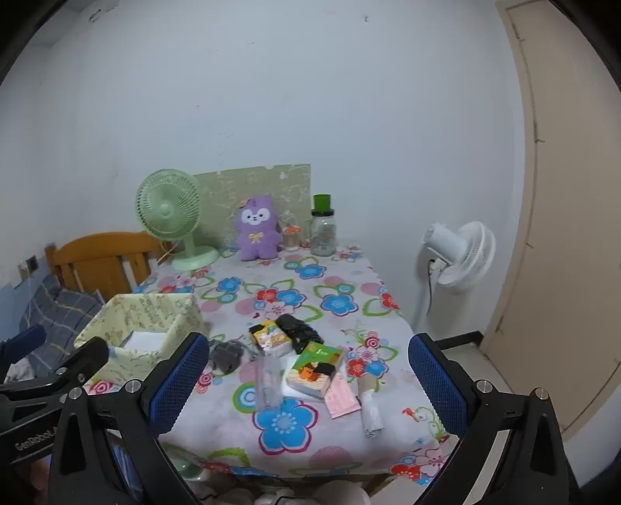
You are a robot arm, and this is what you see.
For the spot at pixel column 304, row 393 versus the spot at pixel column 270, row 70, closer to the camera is the spot at pixel column 304, row 393.
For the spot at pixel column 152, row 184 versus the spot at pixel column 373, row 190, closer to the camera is the spot at pixel column 152, row 184.
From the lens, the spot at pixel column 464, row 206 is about 85 cm away.
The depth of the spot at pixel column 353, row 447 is 22 cm.
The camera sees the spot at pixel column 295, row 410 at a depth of 28 cm.
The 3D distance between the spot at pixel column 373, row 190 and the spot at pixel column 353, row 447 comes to 79 cm.
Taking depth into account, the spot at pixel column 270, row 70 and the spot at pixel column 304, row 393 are 90 cm apart.
